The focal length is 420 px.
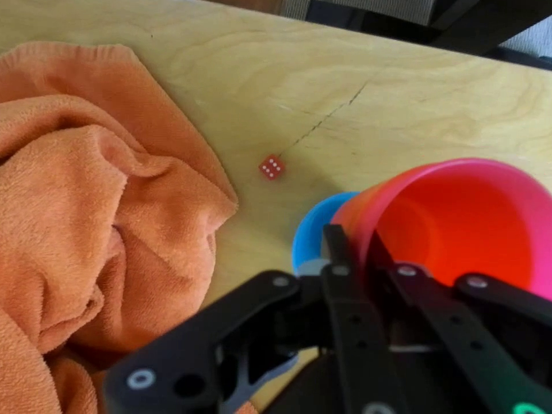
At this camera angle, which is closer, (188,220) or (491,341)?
(491,341)

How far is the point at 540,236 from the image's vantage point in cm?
17.1

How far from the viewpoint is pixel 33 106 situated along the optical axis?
275 mm

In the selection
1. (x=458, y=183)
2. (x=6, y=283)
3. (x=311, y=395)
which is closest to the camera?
(x=311, y=395)

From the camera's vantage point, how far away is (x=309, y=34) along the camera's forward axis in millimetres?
322

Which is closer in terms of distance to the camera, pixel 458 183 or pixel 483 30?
pixel 458 183

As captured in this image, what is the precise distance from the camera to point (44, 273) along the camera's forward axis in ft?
0.812

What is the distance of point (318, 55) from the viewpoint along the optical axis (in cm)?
32.3

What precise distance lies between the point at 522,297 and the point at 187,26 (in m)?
0.298

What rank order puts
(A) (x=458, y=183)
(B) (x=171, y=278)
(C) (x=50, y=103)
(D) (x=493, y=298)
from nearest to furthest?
(D) (x=493, y=298) < (A) (x=458, y=183) < (C) (x=50, y=103) < (B) (x=171, y=278)

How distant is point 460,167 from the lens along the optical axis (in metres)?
0.166

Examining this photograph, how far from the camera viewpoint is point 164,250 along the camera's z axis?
0.292 m

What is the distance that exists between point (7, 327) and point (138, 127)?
0.163 metres

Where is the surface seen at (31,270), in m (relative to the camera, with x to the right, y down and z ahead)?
(-0.142, 0.037, 0.243)

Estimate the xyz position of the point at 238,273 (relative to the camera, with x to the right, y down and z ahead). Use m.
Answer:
(-0.030, 0.054, 0.340)

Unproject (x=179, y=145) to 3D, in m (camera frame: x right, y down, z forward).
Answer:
(-0.073, -0.047, 0.321)

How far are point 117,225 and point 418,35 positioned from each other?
91.4cm

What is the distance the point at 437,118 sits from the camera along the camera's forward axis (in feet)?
1.063

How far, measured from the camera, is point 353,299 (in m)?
0.107

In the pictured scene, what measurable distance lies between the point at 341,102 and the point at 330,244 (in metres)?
0.201

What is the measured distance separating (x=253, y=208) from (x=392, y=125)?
0.411ft

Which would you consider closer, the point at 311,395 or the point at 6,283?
the point at 311,395

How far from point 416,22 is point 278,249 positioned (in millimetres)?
871
